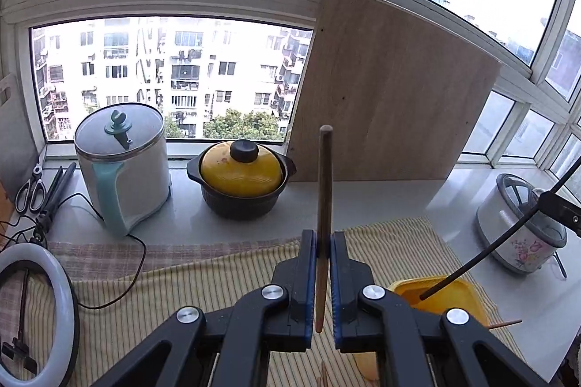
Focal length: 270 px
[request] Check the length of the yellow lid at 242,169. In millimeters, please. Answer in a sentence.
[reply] Taking its longest dimension, the yellow lid at 242,169 measures about 146 mm.
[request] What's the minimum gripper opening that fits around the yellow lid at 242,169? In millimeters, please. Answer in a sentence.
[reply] The yellow lid at 242,169 has a width of 98 mm.
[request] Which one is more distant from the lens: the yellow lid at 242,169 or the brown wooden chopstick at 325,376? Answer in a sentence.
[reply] When the yellow lid at 242,169 and the brown wooden chopstick at 325,376 are compared by camera distance, the farther is the yellow lid.
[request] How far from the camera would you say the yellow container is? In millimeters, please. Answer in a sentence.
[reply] From where the picture was taken, the yellow container is about 312 mm away.
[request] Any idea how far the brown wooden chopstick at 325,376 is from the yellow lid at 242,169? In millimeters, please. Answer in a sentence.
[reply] In the real scene, the brown wooden chopstick at 325,376 and the yellow lid at 242,169 are separated by 346 mm, point to point.
